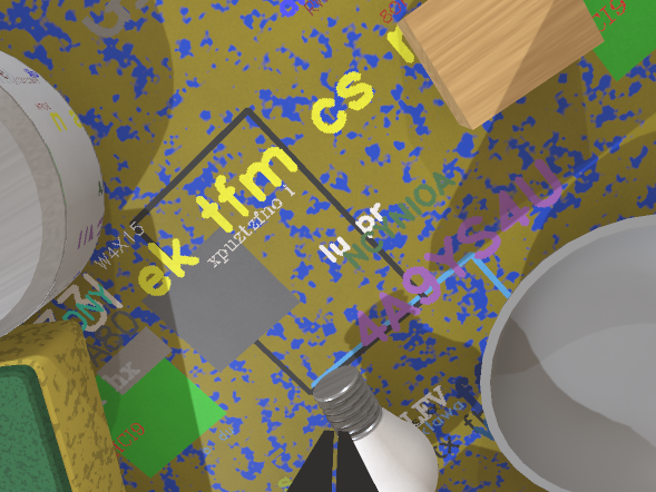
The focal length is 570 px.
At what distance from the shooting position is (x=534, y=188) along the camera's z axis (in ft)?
0.583

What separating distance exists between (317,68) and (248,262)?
0.209 ft

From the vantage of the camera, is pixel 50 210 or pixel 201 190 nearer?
pixel 50 210

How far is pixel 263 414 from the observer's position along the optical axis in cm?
20.1

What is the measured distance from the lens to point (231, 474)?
208 millimetres

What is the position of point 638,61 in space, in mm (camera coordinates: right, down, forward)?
(91, -54, 167)

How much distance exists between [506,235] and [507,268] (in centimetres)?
1.1

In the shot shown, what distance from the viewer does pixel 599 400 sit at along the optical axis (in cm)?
19.4

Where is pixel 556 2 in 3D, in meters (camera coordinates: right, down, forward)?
(0.058, -0.062, 0.146)

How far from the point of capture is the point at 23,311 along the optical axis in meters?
0.155

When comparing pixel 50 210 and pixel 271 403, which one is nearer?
pixel 50 210

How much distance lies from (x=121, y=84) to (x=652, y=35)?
15.5 cm

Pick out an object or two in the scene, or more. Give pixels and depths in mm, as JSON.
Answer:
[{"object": "bulb", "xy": [381, 441], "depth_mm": 175}, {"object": "bowl", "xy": [597, 366], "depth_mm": 191}, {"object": "block", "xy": [498, 41], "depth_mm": 149}, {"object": "sponge", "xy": [42, 427], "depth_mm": 161}]

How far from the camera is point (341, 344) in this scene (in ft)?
0.634

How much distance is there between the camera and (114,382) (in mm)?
198

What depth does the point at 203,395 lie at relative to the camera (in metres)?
0.199

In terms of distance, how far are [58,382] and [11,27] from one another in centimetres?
10.4
